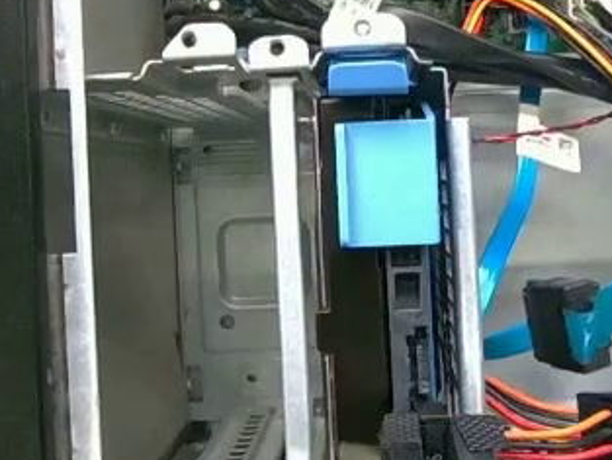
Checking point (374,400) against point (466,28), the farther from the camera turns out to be point (466,28).
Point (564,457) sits 0.17 m from the camera.
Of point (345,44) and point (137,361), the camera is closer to point (345,44).
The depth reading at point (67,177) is 0.16 m.
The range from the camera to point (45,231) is 0.15 m.
